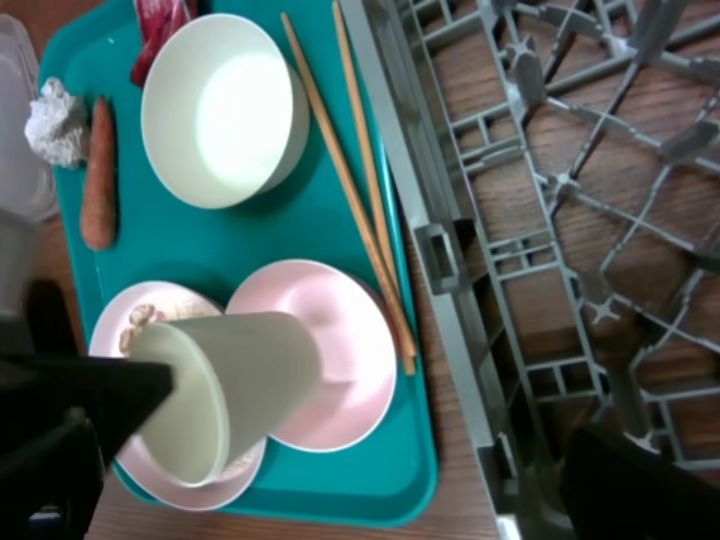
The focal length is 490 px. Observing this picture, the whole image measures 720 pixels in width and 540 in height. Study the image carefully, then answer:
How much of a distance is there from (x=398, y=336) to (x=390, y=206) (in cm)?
7.9

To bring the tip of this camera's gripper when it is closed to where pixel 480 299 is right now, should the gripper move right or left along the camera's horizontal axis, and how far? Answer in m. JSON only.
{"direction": "right", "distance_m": 0.073}

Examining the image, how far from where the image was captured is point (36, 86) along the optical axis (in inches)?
16.42

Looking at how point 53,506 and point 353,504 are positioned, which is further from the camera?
point 353,504

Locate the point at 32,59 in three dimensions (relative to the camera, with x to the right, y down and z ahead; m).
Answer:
(-0.299, -0.192, 0.421)

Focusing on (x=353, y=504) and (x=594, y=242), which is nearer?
(x=594, y=242)

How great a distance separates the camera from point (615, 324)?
0.267 metres

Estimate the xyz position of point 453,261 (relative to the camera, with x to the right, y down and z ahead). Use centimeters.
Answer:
(4.2, -0.4, 22.2)

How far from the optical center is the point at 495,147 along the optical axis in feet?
0.897

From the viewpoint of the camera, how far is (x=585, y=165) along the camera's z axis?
26.7cm

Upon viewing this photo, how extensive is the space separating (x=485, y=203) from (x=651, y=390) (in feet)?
0.433

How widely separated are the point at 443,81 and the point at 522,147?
63mm

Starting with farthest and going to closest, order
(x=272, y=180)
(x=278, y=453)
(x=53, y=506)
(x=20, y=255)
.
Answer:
(x=278, y=453), (x=272, y=180), (x=20, y=255), (x=53, y=506)

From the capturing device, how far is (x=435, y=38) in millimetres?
276

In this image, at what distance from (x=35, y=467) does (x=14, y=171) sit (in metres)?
0.422

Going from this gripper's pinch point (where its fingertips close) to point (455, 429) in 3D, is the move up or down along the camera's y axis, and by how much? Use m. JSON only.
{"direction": "down", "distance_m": 0.068}

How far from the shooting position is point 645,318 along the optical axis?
258 mm

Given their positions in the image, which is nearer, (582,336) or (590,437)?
(590,437)

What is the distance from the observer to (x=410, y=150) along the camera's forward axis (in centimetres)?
20.5

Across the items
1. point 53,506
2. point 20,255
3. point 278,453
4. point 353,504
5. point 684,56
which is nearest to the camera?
point 53,506

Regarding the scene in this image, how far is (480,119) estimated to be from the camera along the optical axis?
0.271m

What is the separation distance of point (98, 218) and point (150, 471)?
0.719 feet

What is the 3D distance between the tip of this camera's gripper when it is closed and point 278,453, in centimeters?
29.7

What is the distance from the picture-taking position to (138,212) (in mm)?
394

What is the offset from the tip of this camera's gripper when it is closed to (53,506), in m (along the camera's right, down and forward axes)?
(-0.045, 0.005, -0.017)

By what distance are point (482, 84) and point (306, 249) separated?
152mm

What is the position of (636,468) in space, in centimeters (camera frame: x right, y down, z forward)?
(4.2, 3.0, 7.6)
